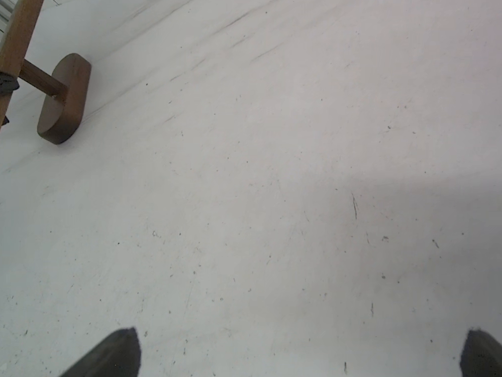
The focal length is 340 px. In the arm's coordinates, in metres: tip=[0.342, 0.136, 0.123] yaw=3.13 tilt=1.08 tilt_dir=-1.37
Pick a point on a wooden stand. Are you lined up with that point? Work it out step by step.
Wooden stand: at (62, 87)
Going straight down, the gripper lands at: (374, 371)
Gap right in the picture ≈ -0.338 m
Gap up in the picture ≈ 0.277 m
Picture right, in the arm's axes = (cos(yaw), sin(yaw)) = (cos(3.13), sin(3.13)) = (-1.000, 0.012)
Picture up, in the arm's axes = (-sin(yaw), cos(yaw)) = (-0.012, -1.000)
Move = gap right × picture right + gap up × picture up = -0.338 × (-1.000, 0.012) + 0.277 × (-0.012, -1.000) = (0.335, -0.281) m
Goal = tip + move = (0.342, 0.136) + (0.335, -0.281) = (0.677, -0.145) m
Length of the move = √(0.335² + (-0.281)²) = 0.437 m
Lined up (within 0.02 m)? 0.437 ≥ 0.02, so no
